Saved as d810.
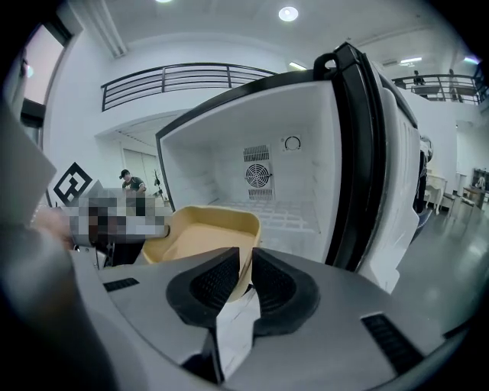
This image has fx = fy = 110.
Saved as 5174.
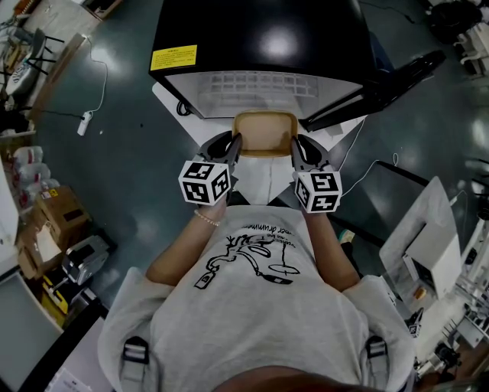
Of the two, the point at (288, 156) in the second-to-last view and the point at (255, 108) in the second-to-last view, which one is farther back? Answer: the point at (288, 156) in the second-to-last view
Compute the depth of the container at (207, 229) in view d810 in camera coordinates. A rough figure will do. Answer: ~0.18 metres
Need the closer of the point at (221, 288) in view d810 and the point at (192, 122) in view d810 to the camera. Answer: the point at (221, 288) in view d810
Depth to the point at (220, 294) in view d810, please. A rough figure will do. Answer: ~0.07 metres
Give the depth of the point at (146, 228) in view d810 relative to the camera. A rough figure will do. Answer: ~0.13 metres
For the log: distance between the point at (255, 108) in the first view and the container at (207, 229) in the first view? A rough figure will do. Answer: ~0.22 metres
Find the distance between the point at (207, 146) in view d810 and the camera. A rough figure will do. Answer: ~0.40 metres
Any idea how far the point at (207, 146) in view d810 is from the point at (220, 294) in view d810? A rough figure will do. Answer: ~0.43 metres
